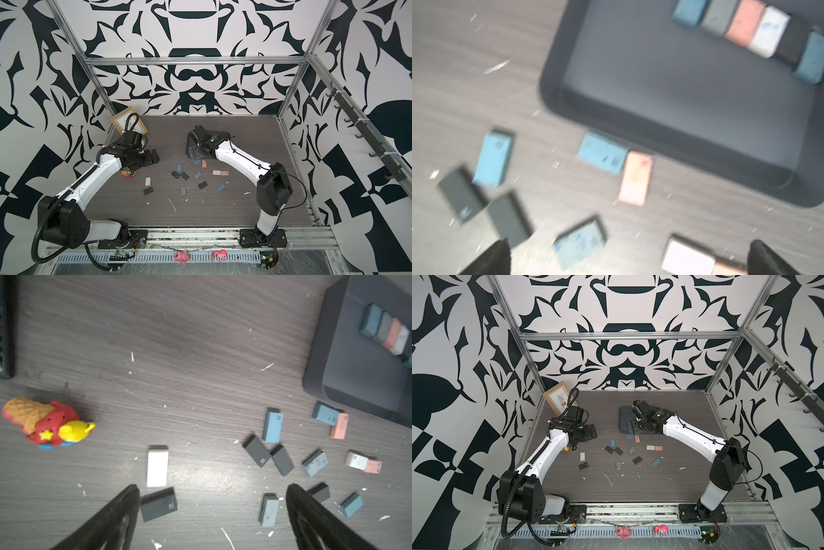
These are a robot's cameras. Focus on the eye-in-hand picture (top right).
### How big is the gap between the gripper tips and the dark grey storage box at (x=561, y=72)? Give it in centimetres.
19 cm.

